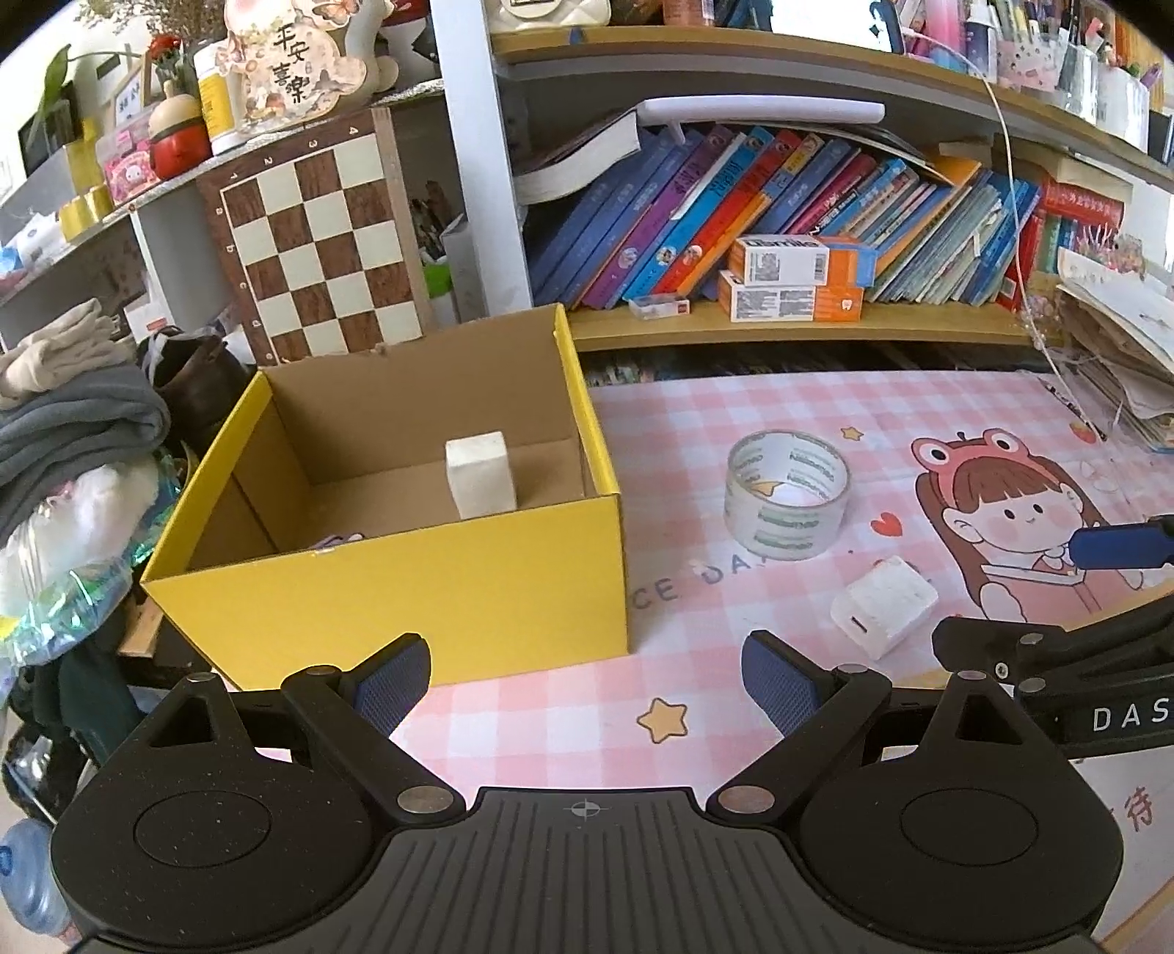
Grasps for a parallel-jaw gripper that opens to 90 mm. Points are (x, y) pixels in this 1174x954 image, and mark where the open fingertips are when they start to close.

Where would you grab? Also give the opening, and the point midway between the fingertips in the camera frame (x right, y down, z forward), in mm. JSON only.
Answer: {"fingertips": [[847, 580], [916, 653]], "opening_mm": 64, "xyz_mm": [172, 64, 284]}

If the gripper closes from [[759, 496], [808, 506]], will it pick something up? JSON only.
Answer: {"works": false, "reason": "misses"}

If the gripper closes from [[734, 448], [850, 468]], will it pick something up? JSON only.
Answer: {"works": false, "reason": "slips"}

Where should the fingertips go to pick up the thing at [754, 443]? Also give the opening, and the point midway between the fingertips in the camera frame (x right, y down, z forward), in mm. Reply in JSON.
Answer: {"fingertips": [[720, 487], [847, 513]], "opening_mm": 90, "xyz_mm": [131, -5, 351]}

